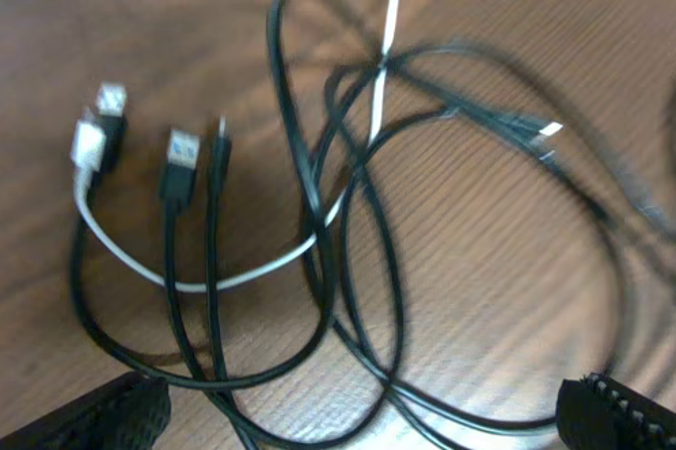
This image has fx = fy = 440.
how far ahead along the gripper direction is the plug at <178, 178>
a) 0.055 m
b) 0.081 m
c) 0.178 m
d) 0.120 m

d)

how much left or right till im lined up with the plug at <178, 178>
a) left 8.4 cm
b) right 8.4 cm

a)

